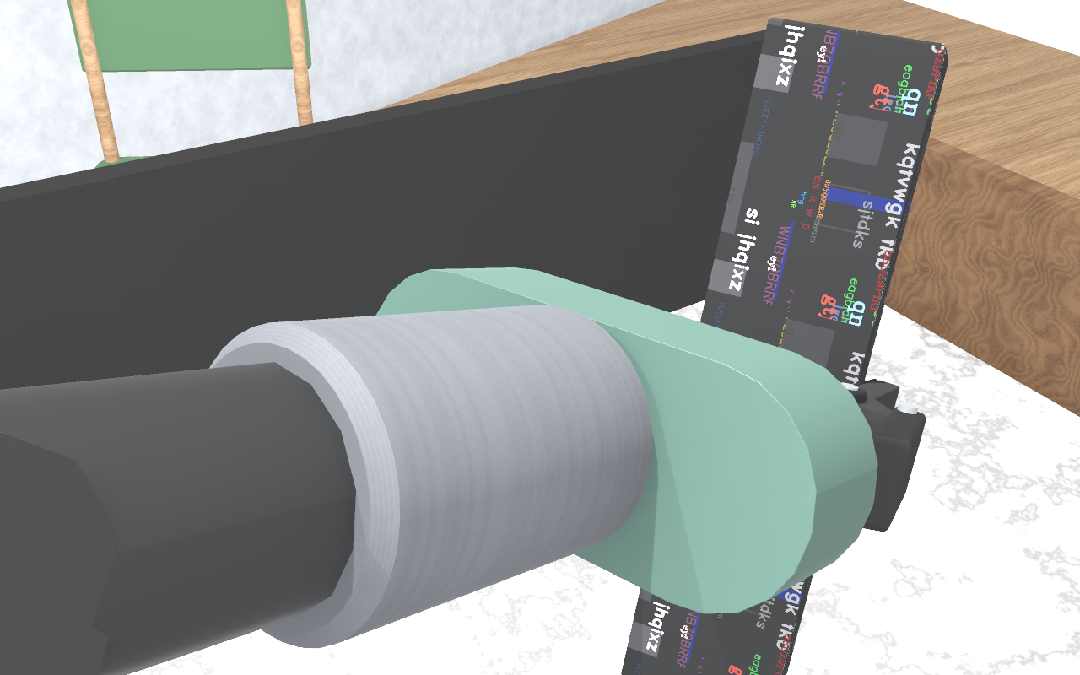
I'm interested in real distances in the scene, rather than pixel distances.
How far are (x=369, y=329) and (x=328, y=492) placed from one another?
0.031 meters

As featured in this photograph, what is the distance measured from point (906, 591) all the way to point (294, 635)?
1.801 ft

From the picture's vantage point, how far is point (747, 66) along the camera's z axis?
0.906 m

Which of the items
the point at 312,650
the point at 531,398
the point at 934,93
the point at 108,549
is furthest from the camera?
the point at 312,650

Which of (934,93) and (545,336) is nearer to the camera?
(545,336)

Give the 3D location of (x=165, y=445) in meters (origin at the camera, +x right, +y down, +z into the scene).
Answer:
(-0.047, 0.014, 0.135)

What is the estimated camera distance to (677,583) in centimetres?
20.9

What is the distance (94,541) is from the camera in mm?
121

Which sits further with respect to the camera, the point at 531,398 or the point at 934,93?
the point at 934,93

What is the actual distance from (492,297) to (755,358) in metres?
0.059

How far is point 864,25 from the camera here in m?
4.503

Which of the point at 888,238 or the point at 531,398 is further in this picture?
the point at 888,238

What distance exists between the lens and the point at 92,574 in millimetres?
122

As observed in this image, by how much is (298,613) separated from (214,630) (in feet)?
0.065

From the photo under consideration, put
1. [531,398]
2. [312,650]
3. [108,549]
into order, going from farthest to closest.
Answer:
[312,650] > [531,398] > [108,549]

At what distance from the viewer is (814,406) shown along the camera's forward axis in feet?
0.661

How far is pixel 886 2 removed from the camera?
4.798m

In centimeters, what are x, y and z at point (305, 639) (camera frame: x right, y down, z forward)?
(-3.6, 4.7, 16.6)

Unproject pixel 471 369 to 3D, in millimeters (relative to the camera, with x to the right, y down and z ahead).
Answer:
(-11, 5, 175)

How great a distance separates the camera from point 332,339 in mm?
162

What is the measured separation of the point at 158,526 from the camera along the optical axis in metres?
0.130

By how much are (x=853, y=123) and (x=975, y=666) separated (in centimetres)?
42.9
